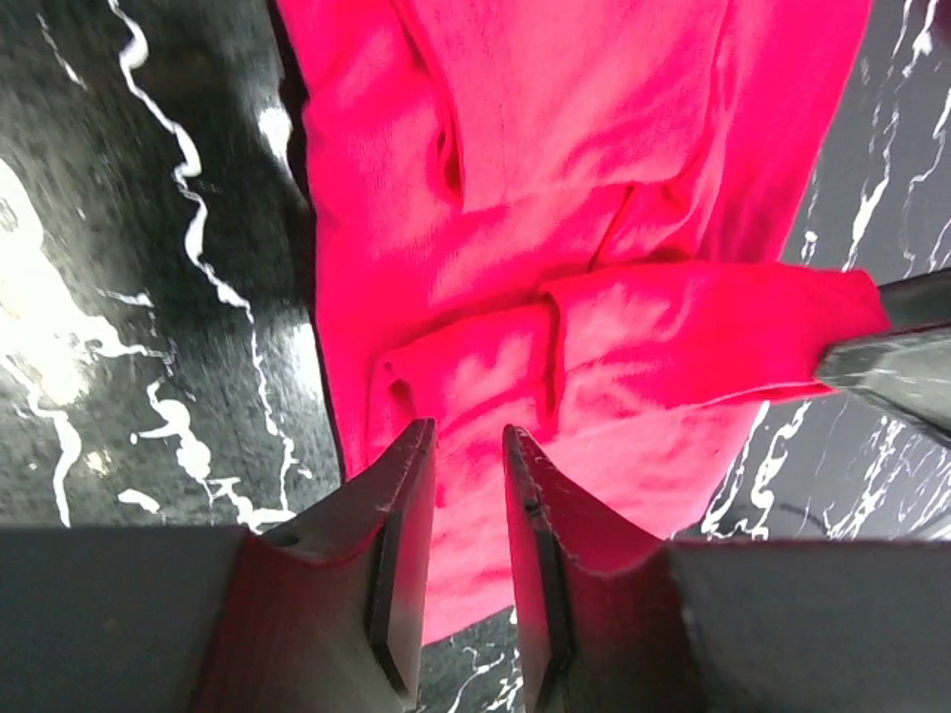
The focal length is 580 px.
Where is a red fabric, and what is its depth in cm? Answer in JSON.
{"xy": [556, 189], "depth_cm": 16.7}
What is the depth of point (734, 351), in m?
0.189
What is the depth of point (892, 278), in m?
0.311
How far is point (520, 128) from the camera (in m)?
0.150
